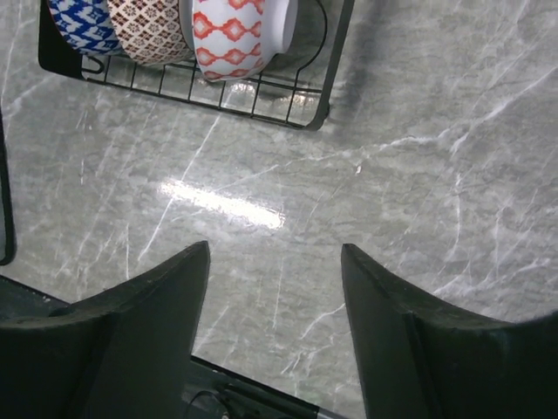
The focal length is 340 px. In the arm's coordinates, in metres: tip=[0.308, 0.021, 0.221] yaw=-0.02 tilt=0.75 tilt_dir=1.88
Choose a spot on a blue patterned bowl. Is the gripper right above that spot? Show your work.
Blue patterned bowl: at (82, 21)
Going straight down, the gripper lands at: (343, 192)
Gap right in the image ~ -0.204 m
Gap up in the image ~ 0.147 m
Image right, in the arm's axes = (cos(yaw), sin(yaw)) = (cos(-0.02), sin(-0.02)) = (1.000, -0.020)
Image up, in the arm's axes = (-sin(yaw), cos(yaw)) = (0.020, 1.000)
Move = gap right * image right + gap up * image up = -0.204 * (1.000, -0.020) + 0.147 * (0.020, 1.000) = (-0.201, 0.151) m
New position = tip + move = (0.308, 0.021) + (-0.201, 0.151) = (0.107, 0.172) m
Distance to move = sqrt((-0.201)**2 + 0.151**2) = 0.251 m
Lined up (within 0.02 m)? 0.251 >= 0.02, so no
